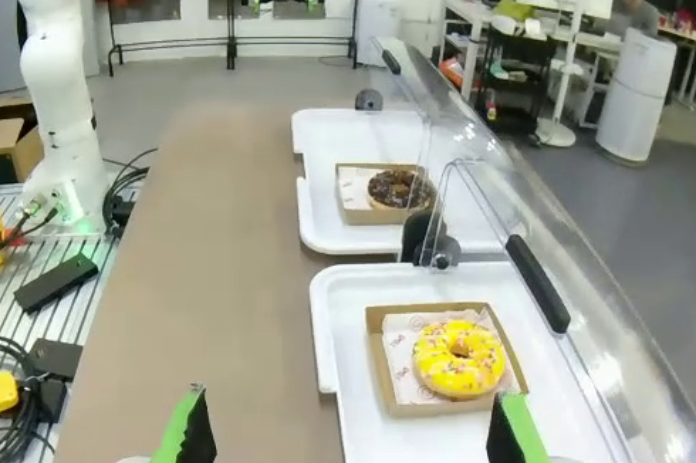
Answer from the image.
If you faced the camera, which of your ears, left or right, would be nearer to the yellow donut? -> left
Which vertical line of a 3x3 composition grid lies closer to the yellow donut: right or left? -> right
